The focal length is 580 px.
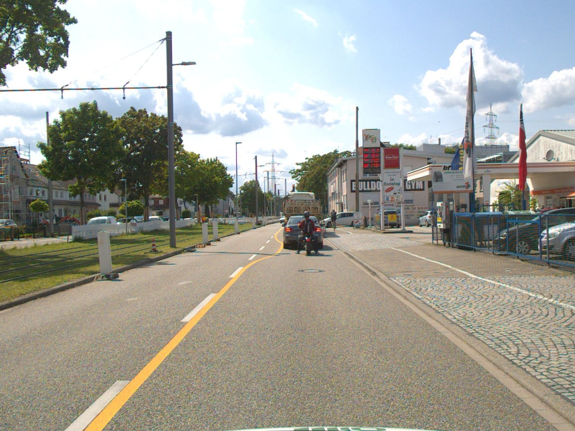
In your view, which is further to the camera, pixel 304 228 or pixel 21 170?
pixel 21 170

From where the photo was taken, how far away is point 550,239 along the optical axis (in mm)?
16133

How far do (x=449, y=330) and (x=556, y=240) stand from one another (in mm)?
7528

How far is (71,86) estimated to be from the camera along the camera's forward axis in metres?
28.8

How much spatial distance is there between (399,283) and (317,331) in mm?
5349

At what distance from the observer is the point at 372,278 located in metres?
13.9

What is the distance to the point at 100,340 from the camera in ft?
23.8

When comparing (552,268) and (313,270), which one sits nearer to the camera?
(552,268)

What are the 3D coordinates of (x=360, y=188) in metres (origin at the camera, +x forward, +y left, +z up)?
(67.61, -8.53, 3.00)

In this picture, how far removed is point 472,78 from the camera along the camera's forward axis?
20108mm

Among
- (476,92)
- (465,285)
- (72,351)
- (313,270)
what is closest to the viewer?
(72,351)

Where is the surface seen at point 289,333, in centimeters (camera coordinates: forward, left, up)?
(738, -2, -143)

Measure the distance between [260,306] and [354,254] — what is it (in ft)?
40.5

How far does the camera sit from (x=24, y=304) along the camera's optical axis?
1119 centimetres

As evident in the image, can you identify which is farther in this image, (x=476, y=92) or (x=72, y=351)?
(x=476, y=92)

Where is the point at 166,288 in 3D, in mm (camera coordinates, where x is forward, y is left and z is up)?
(12621, 2595, -1494)

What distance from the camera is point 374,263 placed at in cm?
1733

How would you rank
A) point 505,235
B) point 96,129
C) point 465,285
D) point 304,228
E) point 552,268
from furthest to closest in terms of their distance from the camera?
point 96,129 → point 304,228 → point 505,235 → point 552,268 → point 465,285

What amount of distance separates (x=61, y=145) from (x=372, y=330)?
3848 centimetres

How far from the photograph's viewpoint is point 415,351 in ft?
20.9

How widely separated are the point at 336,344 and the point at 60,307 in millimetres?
5809

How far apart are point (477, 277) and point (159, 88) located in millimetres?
20210

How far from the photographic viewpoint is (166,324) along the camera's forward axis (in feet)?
26.7
